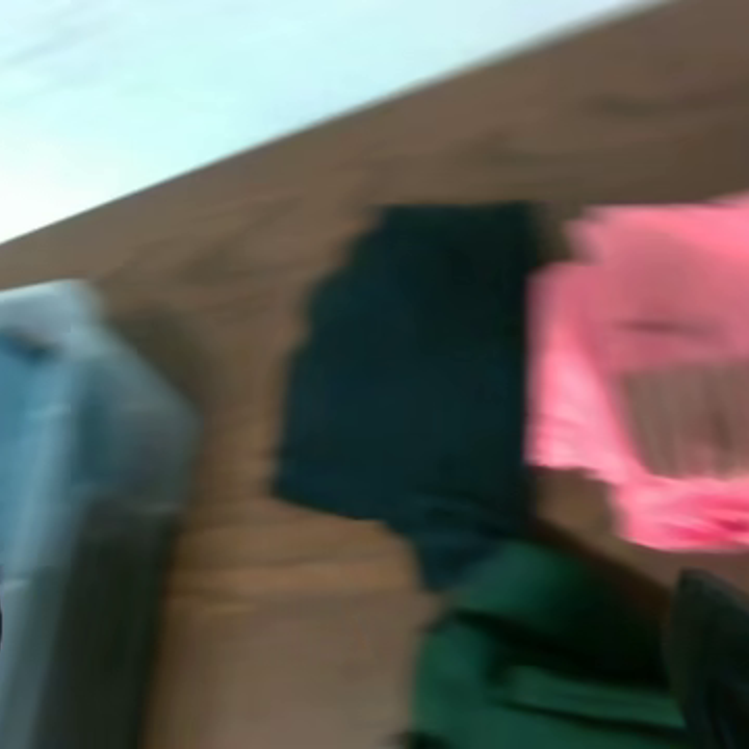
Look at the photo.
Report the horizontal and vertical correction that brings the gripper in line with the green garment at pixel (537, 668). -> 90 millimeters to the right, 171 millimeters down
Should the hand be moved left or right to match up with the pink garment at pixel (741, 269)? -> Right
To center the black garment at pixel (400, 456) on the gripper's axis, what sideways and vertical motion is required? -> 36 millimeters to the right, 123 millimeters down
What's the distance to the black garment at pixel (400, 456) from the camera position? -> 366 millimeters
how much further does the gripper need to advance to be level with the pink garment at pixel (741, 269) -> 236 millimeters
